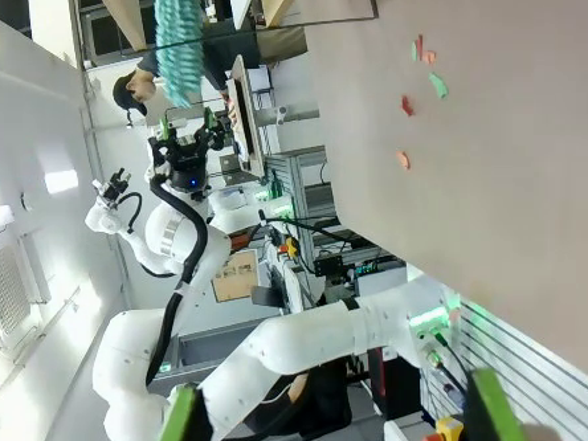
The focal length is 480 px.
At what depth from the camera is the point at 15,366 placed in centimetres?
263.3

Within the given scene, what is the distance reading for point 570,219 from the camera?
35.9 centimetres

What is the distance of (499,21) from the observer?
39.1 cm

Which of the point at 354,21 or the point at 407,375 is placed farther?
the point at 407,375

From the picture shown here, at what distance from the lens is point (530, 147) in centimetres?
39.7

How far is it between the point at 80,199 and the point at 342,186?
5.12 m

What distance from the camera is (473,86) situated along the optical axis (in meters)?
0.47

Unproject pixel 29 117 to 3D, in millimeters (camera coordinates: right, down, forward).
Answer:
(-2528, -1037, 4112)

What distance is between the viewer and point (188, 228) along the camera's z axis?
0.93 m

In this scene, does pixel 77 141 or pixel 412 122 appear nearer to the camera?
pixel 412 122

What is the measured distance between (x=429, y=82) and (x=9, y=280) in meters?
3.18

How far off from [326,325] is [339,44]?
20.28 inches

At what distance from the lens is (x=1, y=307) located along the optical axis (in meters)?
2.68

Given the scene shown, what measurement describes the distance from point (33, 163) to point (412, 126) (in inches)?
167.44

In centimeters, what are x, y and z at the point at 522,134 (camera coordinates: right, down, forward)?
(20.9, -8.1, 40.5)

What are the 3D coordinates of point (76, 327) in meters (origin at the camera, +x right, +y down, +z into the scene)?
(-2.000, 0.969, 4.045)

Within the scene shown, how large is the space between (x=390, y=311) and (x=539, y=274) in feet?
1.63

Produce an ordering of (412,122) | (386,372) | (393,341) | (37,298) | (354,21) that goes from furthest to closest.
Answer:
1. (37,298)
2. (386,372)
3. (393,341)
4. (354,21)
5. (412,122)

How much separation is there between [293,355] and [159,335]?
288 millimetres

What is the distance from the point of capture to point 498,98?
0.43 meters

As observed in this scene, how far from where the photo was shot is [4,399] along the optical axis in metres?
2.36

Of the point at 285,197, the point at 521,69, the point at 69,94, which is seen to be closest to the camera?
the point at 521,69

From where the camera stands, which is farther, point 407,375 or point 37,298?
point 37,298
